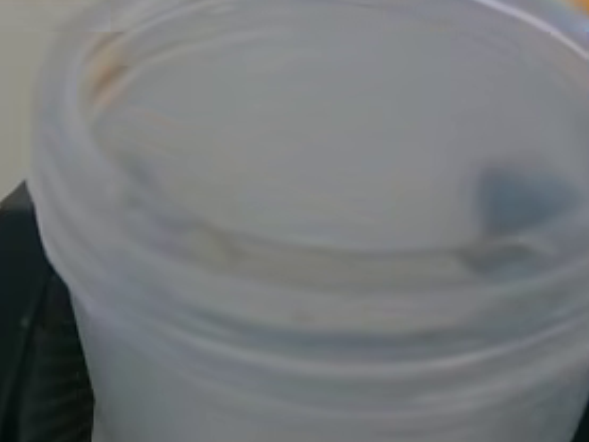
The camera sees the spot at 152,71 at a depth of 8 centimetres.
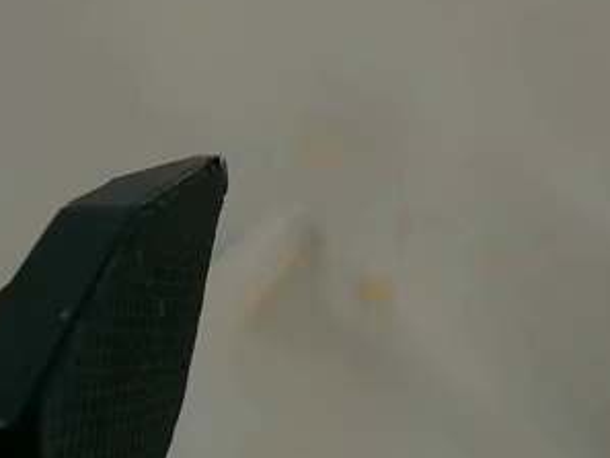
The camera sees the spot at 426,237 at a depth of 16 centimetres.
